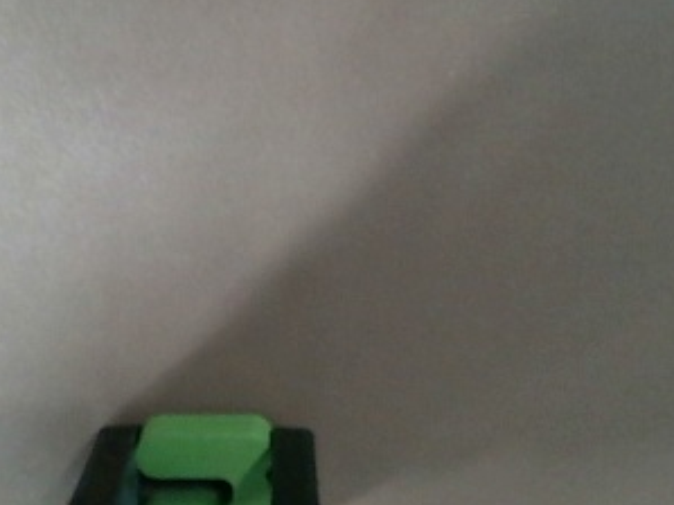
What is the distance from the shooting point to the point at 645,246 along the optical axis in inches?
6.43

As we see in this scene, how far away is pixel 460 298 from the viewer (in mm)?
162

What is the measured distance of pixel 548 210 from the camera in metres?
0.160

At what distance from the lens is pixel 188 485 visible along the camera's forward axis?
158mm

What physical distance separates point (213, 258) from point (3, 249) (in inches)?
1.47

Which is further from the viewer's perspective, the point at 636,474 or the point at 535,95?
the point at 636,474

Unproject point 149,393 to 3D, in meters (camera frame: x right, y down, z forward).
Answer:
(-0.034, 0.026, 0.161)

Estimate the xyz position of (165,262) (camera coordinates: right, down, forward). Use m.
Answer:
(-0.031, 0.002, 0.155)

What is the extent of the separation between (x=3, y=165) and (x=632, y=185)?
0.366 ft

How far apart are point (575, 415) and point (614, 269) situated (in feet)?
0.094

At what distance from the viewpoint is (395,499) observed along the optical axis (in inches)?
6.73

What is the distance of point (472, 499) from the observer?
0.173 m

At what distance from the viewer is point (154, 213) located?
153 mm

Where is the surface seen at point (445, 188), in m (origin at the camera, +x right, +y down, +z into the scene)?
(0.019, -0.012, 0.157)

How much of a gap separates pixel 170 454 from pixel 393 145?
0.219ft

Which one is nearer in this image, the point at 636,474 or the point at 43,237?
the point at 43,237

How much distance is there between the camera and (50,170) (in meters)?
0.149

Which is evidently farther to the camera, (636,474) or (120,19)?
(636,474)

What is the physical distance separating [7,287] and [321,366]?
0.058 metres

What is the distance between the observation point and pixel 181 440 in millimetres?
155

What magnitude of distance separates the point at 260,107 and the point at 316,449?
0.212 ft
